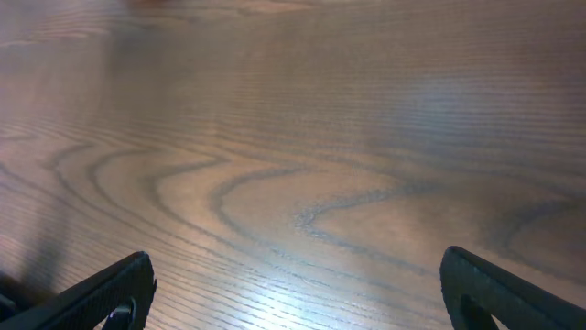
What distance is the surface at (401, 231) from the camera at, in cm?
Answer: 22
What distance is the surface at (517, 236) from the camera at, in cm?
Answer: 19
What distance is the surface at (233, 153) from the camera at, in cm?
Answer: 30
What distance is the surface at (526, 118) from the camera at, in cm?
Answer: 21
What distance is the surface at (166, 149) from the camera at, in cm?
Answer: 34
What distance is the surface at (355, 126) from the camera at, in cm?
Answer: 26
